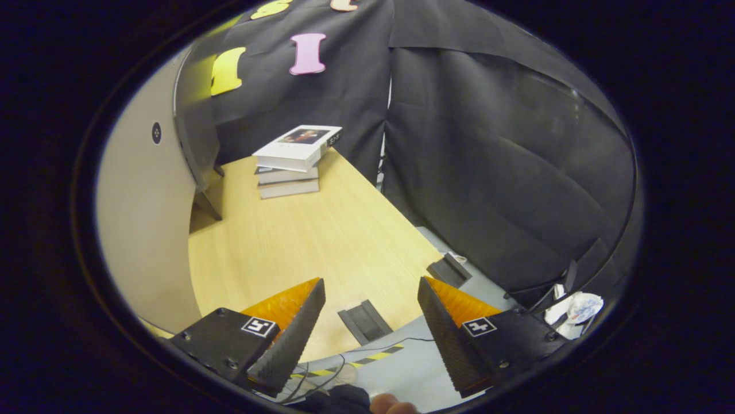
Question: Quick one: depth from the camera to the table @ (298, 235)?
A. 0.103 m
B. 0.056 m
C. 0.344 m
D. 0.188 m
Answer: C

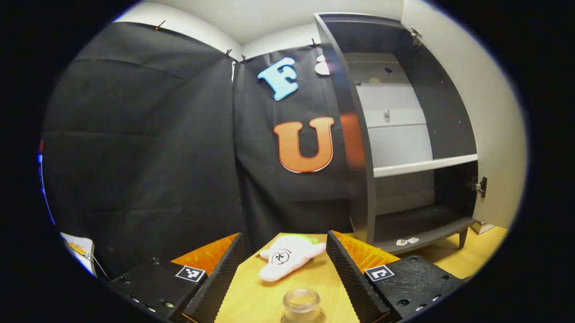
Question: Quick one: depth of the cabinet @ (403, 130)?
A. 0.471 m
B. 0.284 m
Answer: A

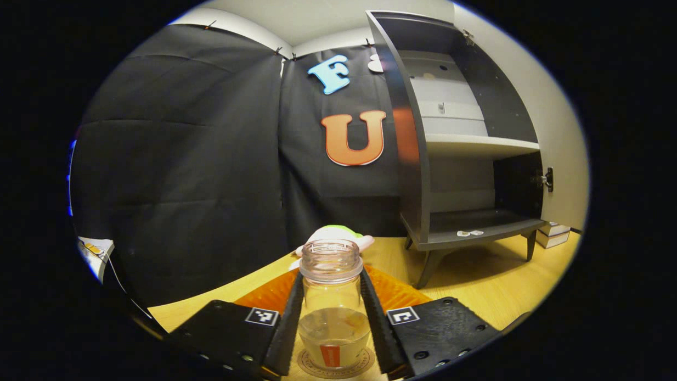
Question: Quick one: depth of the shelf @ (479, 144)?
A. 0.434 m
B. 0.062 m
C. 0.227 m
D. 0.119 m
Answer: C

